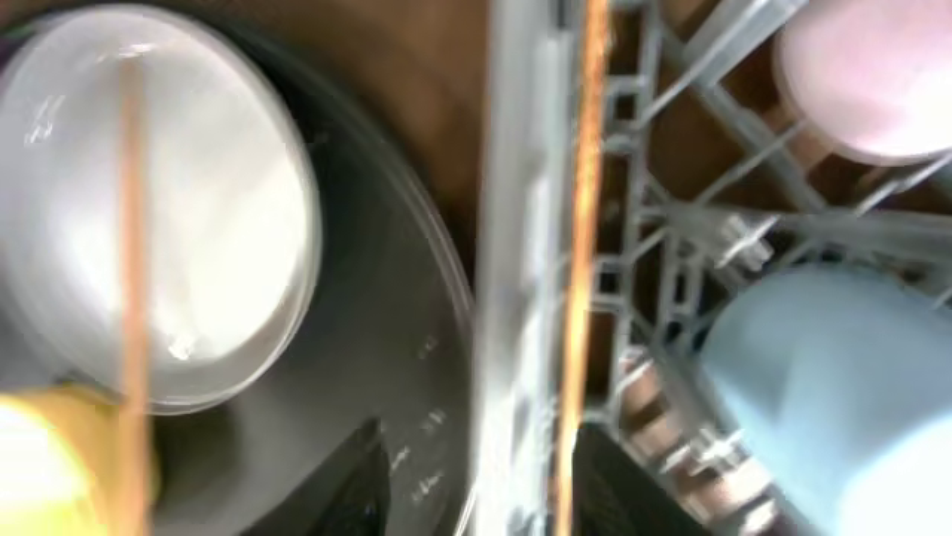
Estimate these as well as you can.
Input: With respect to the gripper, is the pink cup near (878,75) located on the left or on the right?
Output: right
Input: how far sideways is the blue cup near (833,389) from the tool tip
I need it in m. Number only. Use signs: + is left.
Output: -0.087
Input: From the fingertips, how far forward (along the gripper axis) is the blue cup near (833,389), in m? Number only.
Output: 0.021
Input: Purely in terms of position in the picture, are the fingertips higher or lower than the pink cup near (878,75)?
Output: Lower
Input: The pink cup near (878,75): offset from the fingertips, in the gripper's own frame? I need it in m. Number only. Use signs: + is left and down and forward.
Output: -0.108, -0.065, 0.066
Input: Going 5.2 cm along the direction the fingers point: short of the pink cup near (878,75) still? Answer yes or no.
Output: Yes
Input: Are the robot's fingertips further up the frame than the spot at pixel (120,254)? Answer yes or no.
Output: No
